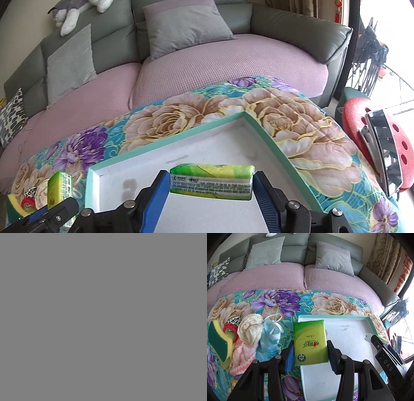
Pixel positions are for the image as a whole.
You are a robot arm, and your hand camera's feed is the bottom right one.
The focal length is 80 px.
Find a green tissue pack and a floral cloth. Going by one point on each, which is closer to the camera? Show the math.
Green tissue pack: at (311, 342), depth ≈ 10.2 cm
Floral cloth: at (279, 303), depth ≈ 26.7 cm
Compare the depths: 10.2 < 26.7
Closer to the camera: green tissue pack
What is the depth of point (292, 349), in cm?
9.4
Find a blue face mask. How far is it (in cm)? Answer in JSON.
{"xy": [270, 335], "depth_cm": 15.9}
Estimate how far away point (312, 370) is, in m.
0.166
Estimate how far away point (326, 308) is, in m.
0.286
